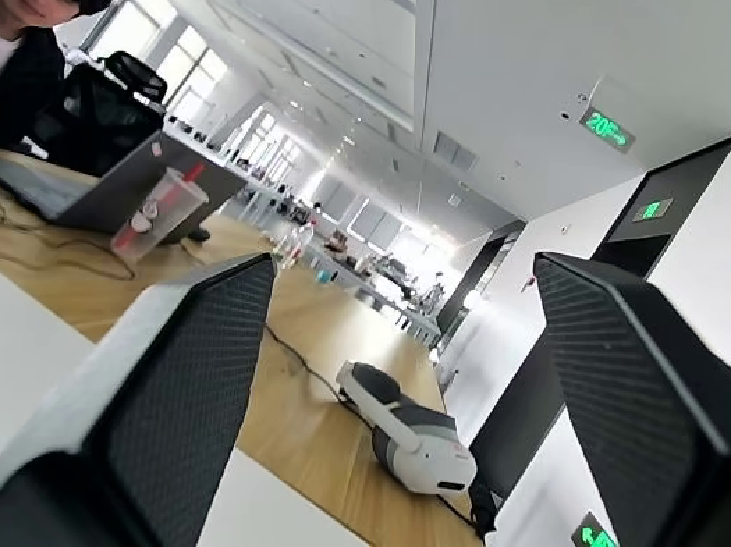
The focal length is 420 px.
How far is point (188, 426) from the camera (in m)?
0.068
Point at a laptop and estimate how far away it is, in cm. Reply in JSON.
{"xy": [99, 206], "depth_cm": 73.1}
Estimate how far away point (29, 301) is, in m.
0.477
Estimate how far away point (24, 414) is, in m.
0.340
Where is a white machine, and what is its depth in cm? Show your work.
Location: (415, 441)
Opposite edges: (339, 374), (468, 487)
Apparent span = √((468 − 339)² + (487 − 374)²) = 171 px
Real span ≈ 27.0 cm
Depth = focal length × real span ÷ apparent span = 420 × 27.0 ÷ 171 = 66.3 cm
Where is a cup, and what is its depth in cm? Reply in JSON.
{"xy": [173, 198], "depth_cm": 76.5}
